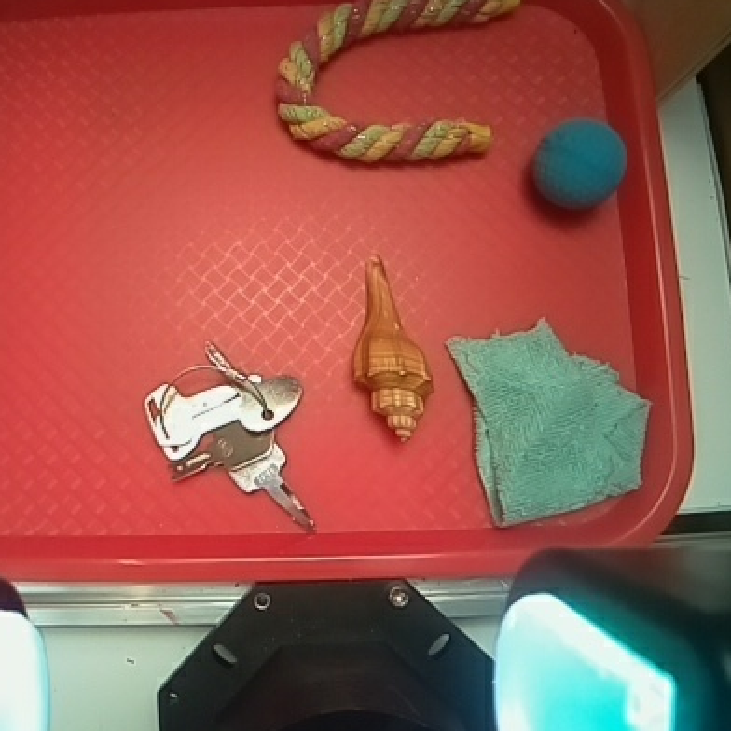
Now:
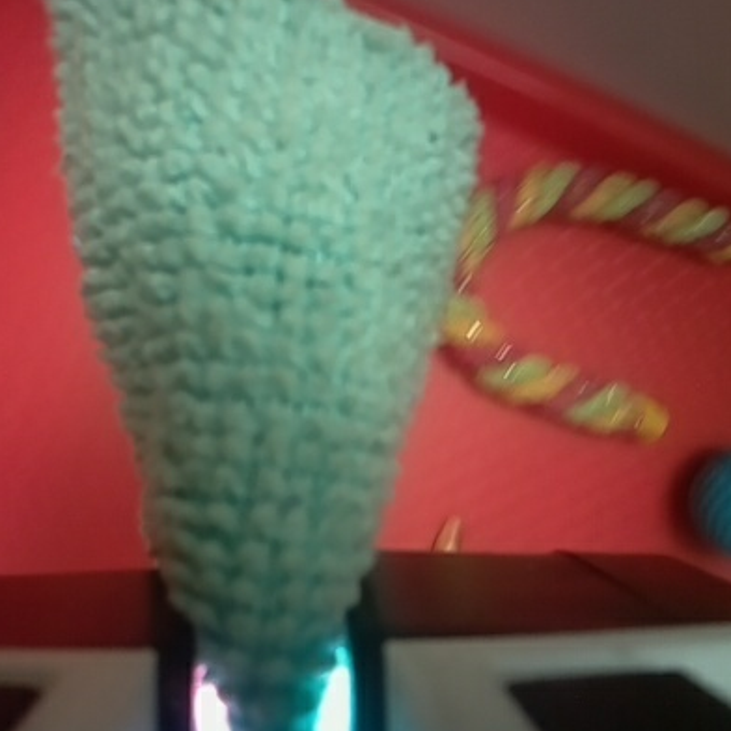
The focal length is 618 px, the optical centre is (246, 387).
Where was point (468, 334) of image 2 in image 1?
[321, 130]
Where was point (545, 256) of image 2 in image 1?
[359, 68]
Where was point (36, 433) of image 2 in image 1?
[63, 317]
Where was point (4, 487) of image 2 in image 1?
[54, 361]
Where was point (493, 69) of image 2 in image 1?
out of view
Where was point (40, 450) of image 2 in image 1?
[69, 327]
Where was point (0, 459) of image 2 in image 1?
[45, 343]
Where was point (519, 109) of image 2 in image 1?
out of view
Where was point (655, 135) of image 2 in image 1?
out of view
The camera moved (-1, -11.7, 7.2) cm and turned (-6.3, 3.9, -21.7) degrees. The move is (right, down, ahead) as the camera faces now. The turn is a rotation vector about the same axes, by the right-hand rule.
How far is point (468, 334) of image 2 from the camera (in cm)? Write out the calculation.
Same point in image 1: (321, 130)
Lens distortion: small
Corrected for the turn = (321, 130) rotated by (6.3, -3.9, 21.7) degrees = (388, 92)
Parallax in y = 92 - 334 = -242 px
Pixels from centre = 92 - 387 = -295 px
Depth = (focal length × move down - pixels from centre × move ahead) / parallax = (618 × (-11.7) - (-295) × 7.2) / (-242) = (-7230.6 - (-2124)) / (-242) = -5106.6 / (-242) = 21.1 cm
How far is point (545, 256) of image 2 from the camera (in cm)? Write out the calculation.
Same point in image 1: (359, 68)
Lens distortion: too large to triangulate
Estimated depth ≈ 22.2 cm
